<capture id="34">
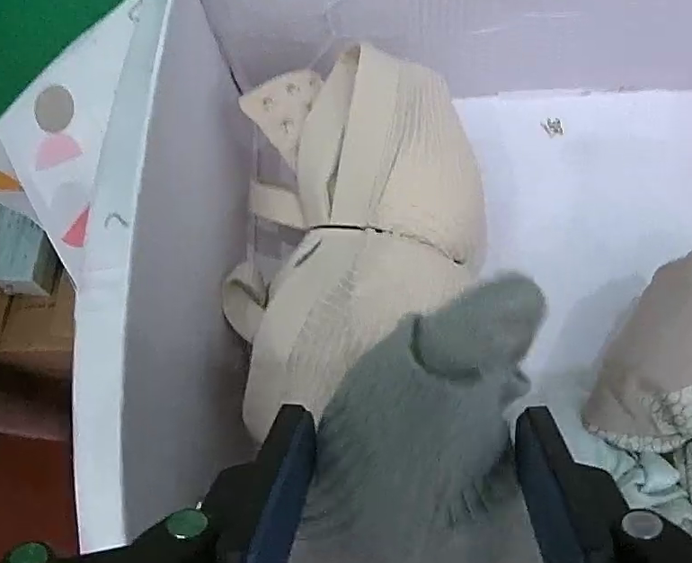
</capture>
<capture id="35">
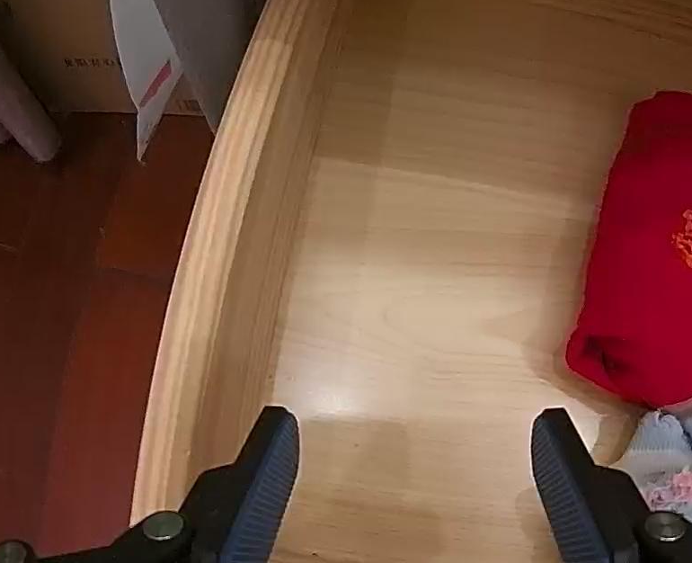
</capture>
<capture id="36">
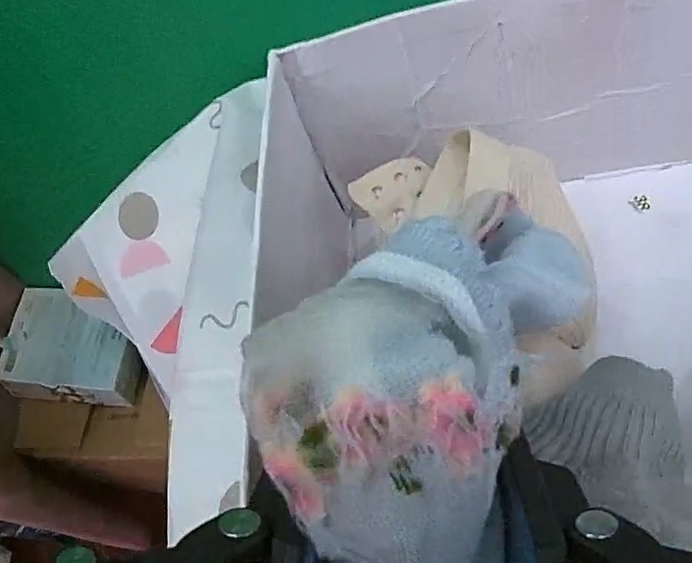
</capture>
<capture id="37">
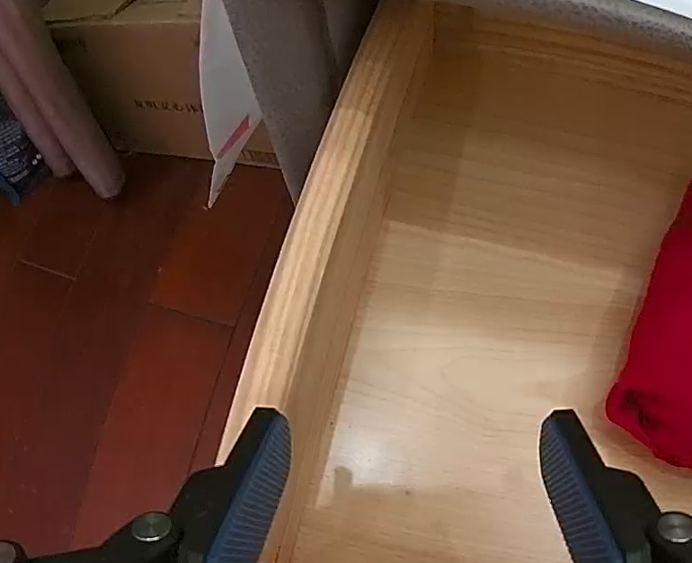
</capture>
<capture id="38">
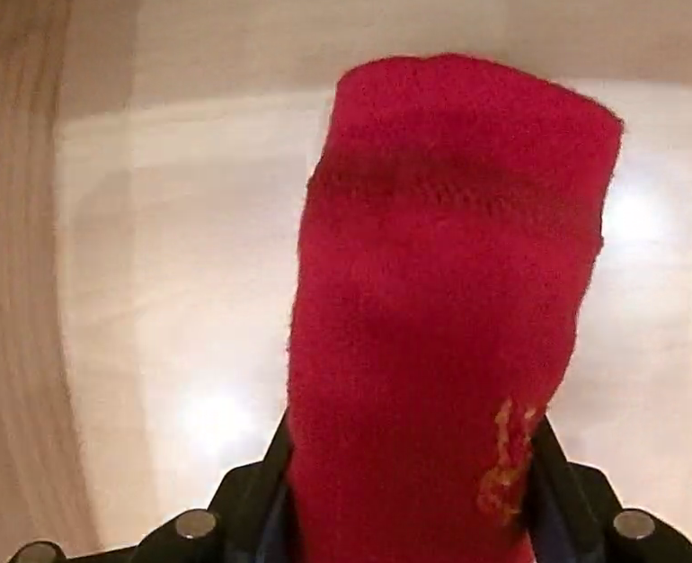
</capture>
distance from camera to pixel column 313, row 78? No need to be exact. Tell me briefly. Around 14 cm.
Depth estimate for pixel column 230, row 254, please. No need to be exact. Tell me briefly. Maybe 15 cm.
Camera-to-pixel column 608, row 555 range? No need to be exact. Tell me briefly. Looks like 7 cm.
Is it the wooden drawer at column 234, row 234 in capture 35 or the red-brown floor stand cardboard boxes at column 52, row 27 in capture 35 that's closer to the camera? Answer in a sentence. The wooden drawer is closer to the camera.
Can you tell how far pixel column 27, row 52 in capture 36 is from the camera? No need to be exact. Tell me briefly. About 36 cm from the camera.
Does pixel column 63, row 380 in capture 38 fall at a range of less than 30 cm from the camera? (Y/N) Y
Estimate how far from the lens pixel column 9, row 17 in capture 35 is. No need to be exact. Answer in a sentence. I'd say 45 cm.
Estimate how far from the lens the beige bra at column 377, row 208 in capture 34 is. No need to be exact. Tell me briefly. Estimated at 16 cm.
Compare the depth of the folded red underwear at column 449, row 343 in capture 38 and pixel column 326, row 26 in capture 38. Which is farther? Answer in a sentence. Pixel column 326, row 26 in capture 38 is further away.
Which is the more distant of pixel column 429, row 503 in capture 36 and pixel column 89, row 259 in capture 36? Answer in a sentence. Pixel column 89, row 259 in capture 36 is farther.
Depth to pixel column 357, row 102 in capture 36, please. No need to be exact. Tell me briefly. Approximately 22 cm.
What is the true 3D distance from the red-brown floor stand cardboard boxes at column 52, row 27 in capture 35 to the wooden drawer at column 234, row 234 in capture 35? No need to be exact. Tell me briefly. Around 48 cm, point to point.
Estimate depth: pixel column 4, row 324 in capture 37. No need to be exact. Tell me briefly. 63 cm from the camera.
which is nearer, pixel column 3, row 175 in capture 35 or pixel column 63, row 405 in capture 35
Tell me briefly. Closer: pixel column 63, row 405 in capture 35
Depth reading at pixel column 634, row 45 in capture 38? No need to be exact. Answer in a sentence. I'd say 12 cm.
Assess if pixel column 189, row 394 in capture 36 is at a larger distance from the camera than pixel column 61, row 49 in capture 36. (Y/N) N
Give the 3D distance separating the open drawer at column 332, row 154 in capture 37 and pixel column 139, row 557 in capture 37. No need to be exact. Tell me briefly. Roughly 14 cm in a straight line.
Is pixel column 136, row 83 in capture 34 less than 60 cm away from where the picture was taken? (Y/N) Y
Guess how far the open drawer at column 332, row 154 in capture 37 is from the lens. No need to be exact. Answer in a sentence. It's roughly 18 cm from the lens.
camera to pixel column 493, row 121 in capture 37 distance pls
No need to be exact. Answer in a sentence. Its depth is about 27 cm.
